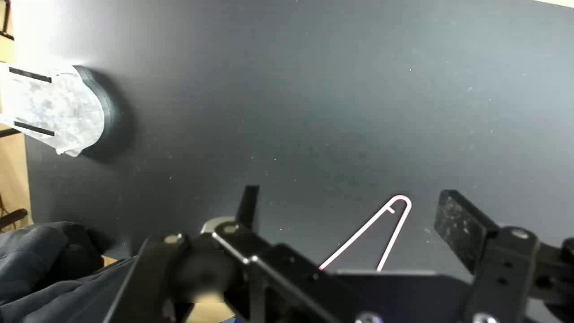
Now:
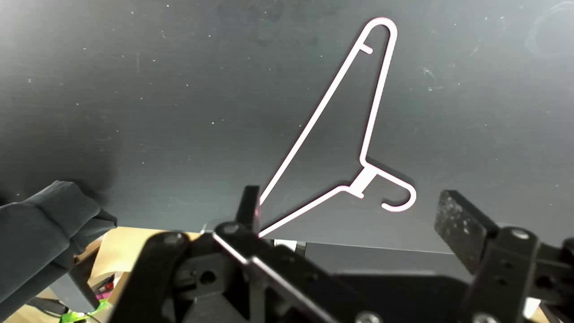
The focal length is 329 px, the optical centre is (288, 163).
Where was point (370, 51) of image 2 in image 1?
[393, 211]
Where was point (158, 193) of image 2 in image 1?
hidden
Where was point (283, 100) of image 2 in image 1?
[331, 226]
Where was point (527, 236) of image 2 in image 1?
on the gripper
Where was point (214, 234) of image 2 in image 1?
on the gripper
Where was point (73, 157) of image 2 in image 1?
[176, 228]
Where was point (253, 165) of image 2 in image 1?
hidden
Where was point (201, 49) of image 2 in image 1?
[287, 186]
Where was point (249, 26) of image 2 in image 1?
[321, 180]
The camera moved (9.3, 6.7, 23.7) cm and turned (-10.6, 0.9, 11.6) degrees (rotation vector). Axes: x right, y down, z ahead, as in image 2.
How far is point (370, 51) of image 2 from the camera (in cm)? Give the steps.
In image 1: (393, 211)
Lens distortion: small
Without the rotation = (393, 211) rotated by (10.6, -0.9, -11.6) degrees = (388, 129)
Shift in y = 129 − 51 = 78 px
Pixels from centre = 129 − 163 = -34 px
Depth = (focal length × move down − pixels from centre × move ahead) / shift = (329 × 6.7 − (-34) × 23.7) / 78 = (2204.3 − (-805.8)) / 78 = 3010.1 / 78 = 38.6 cm
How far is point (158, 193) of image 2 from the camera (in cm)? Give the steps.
In image 1: hidden, so can't triangulate
Depth ≈ 53.2 cm
